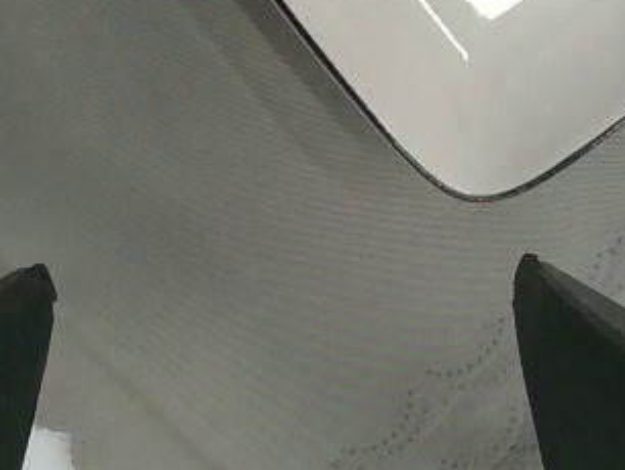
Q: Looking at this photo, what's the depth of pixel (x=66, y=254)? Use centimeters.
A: It's 21.9 cm away.
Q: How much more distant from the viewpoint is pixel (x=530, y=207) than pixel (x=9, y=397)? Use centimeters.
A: Close to 11.1 cm.
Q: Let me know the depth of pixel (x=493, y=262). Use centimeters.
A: I'd say 24.1 cm.
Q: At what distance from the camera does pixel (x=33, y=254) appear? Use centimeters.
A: Pixel (x=33, y=254) sits about 21.8 cm away.
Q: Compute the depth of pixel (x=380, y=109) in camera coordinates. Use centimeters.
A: 19.3 cm or so.
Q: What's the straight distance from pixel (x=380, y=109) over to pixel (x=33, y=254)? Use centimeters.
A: That's roughly 10.3 cm.
